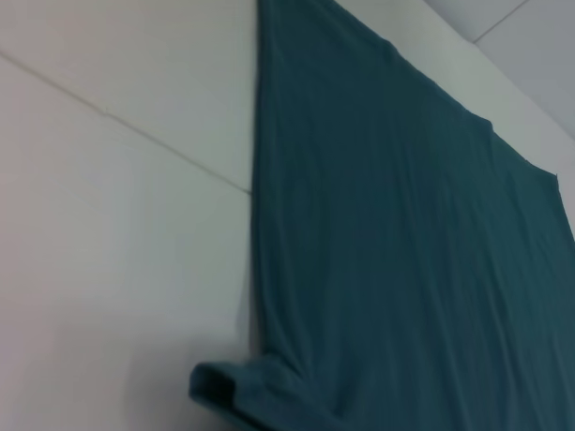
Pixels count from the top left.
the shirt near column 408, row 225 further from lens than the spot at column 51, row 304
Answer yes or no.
Yes

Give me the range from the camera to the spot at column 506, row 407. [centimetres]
41.8 centimetres

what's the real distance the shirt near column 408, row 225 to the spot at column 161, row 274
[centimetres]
24.7 centimetres

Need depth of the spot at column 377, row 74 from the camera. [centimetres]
56.9 centimetres

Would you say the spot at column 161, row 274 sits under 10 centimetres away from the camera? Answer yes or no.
No

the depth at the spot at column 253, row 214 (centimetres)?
33.9 centimetres

